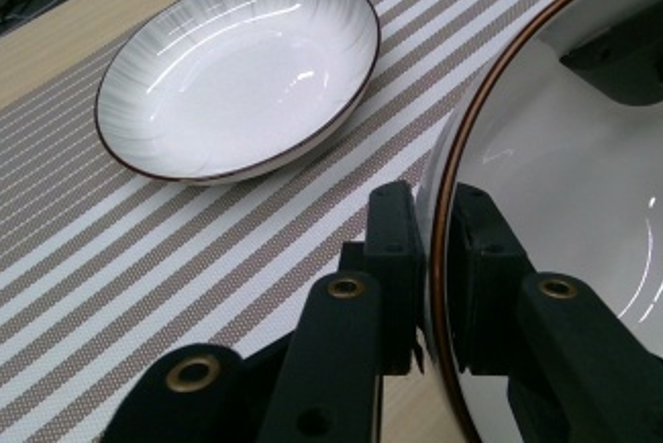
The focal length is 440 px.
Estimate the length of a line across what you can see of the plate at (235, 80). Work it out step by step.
Real span: about 17.8 cm
Edges: (105, 145), (375, 10)
Apparent span = sqrt((375 - 105)^2 + (145 - 10)^2) = 302 px
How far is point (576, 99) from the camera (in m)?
0.118
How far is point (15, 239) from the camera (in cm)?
26.6
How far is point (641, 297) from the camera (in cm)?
13.5
